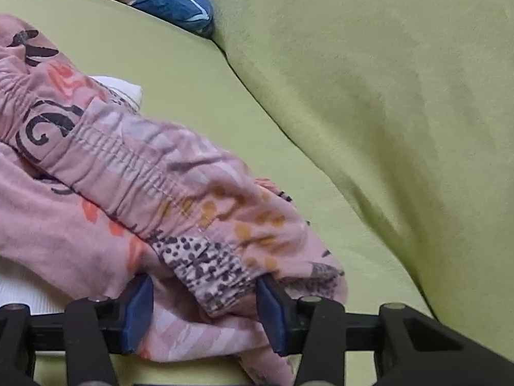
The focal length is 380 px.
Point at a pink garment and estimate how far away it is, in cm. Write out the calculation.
Location: (92, 169)
Edges: (58, 289), (167, 121)
Size in pixels = sqrt((167 - 58)**2 + (289 - 121)**2) = 200 px
True size ~ 7.1 cm
Distance from the camera = focal length * true size / size in pixels = 380 * 7.1 / 200 = 13.5 cm
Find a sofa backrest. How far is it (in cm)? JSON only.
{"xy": [419, 66], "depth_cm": 42.7}
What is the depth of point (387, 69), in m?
0.462
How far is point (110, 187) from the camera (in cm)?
12.3
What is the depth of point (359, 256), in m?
0.340
